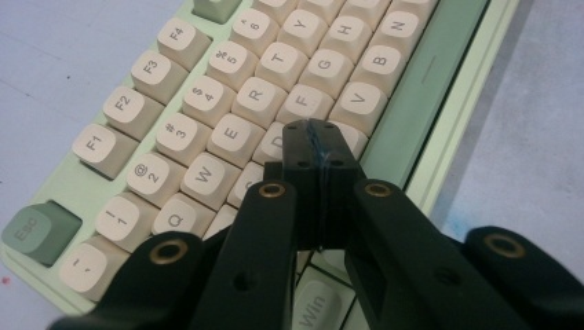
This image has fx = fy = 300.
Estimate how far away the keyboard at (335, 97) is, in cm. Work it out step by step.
Real span: about 19.2 cm
Edge pixels: (46, 181), (496, 52)
Apparent span = sqrt((496 - 46)^2 + (181 - 52)^2) = 468 px
Depth = focal length * real span / apparent span = 300 * 19.2 / 468 = 12.3 cm
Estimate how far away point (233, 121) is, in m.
0.116
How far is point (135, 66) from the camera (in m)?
0.124
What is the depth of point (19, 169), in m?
0.167
